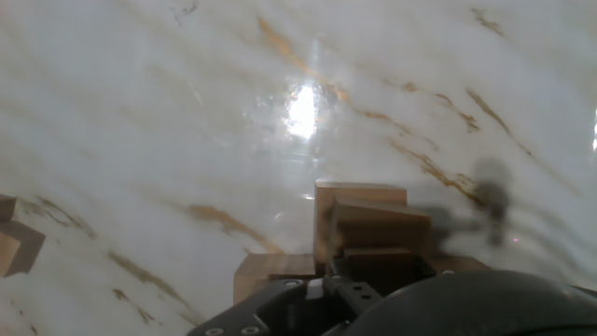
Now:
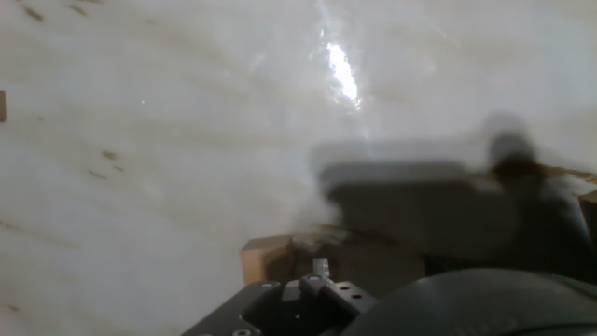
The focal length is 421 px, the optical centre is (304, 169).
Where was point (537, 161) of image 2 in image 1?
[228, 213]
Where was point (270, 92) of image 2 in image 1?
[43, 77]
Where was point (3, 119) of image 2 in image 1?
out of view
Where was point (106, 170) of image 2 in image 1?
out of view
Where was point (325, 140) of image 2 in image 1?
[71, 132]
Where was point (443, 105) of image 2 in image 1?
[173, 141]
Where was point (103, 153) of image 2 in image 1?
out of view
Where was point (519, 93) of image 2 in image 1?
[231, 155]
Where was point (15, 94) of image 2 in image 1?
out of view
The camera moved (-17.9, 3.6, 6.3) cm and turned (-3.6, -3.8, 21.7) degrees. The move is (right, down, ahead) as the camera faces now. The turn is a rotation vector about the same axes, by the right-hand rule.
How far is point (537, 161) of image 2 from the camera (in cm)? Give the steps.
In image 1: (228, 213)
Lens distortion: small
Without the rotation = (228, 213) rotated by (3.6, 3.8, -21.7) degrees = (273, 206)
Disparity in x = 273 - 537 = -264 px
Pixels from centre = 273 - 304 = -31 px
Depth = (focal length * move right - pixels from centre * move ahead) / disparity = (421 * (-17.9) - (-31) * 6.3) / (-264) = (-7535.9 - (-195.3)) / (-264) = -7340.6 / (-264) = 27.8 cm
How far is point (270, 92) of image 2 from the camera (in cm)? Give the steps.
In image 1: (43, 77)
Lens distortion: small
Without the rotation = (43, 77) rotated by (3.6, 3.8, -21.7) degrees = (58, 149)
Disparity in x = 58 - 270 = -212 px
Pixels from centre = 58 - 304 = -246 px
Depth = (focal length * move right - pixels from centre * move ahead) / disparity = (421 * (-17.9) - (-246) * 6.3) / (-212) = (-7535.9 - (-1549.8)) / (-212) = -5986.1 / (-212) = 28.2 cm
